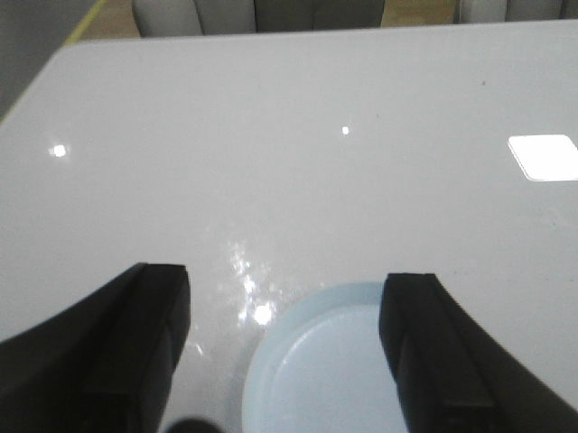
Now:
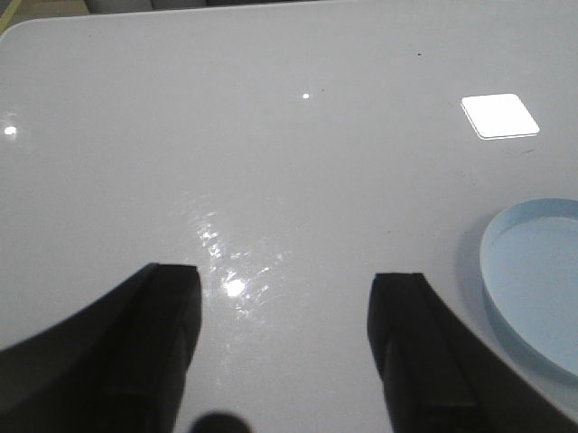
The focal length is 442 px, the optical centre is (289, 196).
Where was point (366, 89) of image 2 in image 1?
[420, 116]
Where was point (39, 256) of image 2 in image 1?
[66, 274]
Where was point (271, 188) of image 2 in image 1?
[316, 214]
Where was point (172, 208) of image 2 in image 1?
[208, 231]
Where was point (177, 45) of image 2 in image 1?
[224, 69]
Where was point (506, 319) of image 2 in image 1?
out of view
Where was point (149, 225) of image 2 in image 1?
[183, 248]
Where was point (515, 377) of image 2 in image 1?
on the gripper
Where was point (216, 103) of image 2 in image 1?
[261, 125]
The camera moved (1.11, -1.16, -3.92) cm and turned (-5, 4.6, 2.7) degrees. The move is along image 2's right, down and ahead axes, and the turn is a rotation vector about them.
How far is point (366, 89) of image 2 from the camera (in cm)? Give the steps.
Same point in image 1: (420, 116)
Lens distortion: small
With the camera's turn undone = (420, 116) rotated by (5, -4.6, -2.7) degrees = (380, 72)
Parallax in y = 72 − 89 = -17 px
Pixels from centre = 72 − 196 = -124 px
Depth = (focal length × move down − pixels from centre × move ahead) / parallax = (442 × (-1.16) − (-124) × (-3.92)) / (-17) = (-512.72 − 486.08) / (-17) = -998.8 / (-17) = 58.8 cm
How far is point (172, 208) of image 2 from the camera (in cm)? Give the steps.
Same point in image 1: (208, 231)
Lens distortion: small
With the camera's turn undone = (208, 231) rotated by (5, -4.6, -2.7) degrees = (172, 197)
Parallax in y = 197 − 208 = -11 px
Pixels from centre = 197 − 196 = 1 px
Depth = (focal length × move down − pixels from centre × move ahead) / parallax = (442 × (-1.16) − 1 × (-3.92)) / (-11) = (-512.72 − (-3.92)) / (-11) = -508.8 / (-11) = 46.3 cm
